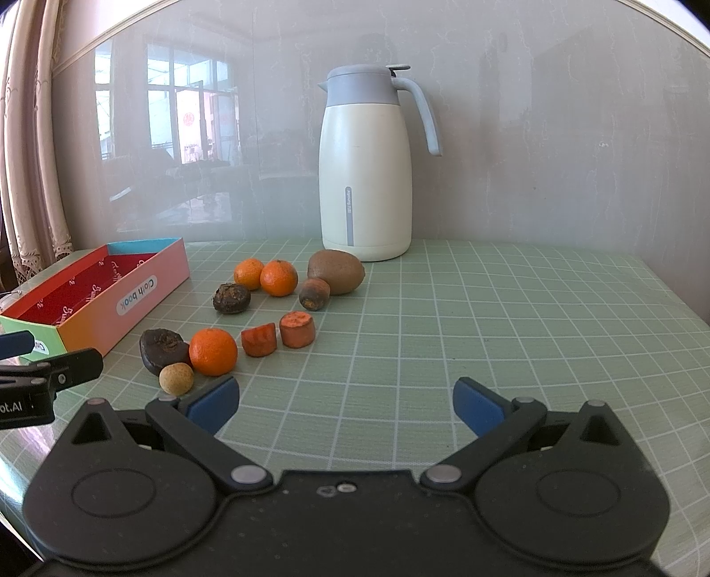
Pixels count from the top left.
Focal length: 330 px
Input: which is nearer, the point at (x=239, y=51) or the point at (x=435, y=438)
Options: the point at (x=239, y=51) | the point at (x=435, y=438)
Output: the point at (x=435, y=438)
Input: What distance separates the point at (x=466, y=207) from the point at (x=350, y=280)?
Options: 1.287 metres | 0.285 metres | 0.779 metres | 0.471 metres
Output: 0.285 metres
Input: What's the z-distance of the point at (x=138, y=321) from the camera?
Options: 1.663 metres | 0.965 metres | 0.559 metres | 0.324 metres
Output: 0.324 metres
Input: what depth is the point at (x=350, y=280) at
Options: 0.348 metres | 0.175 metres
Output: 0.348 metres
Input: Depth to the point at (x=387, y=340), please.
Options: 0.179 metres | 0.288 metres
Output: 0.288 metres
